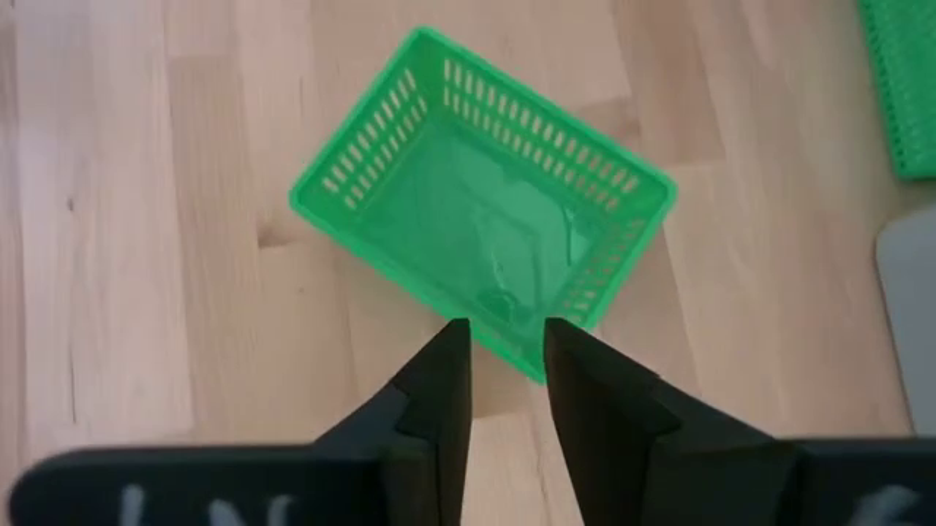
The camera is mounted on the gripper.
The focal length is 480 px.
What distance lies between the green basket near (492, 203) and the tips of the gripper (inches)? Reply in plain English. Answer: Around 7 inches to the green basket near (492, 203).
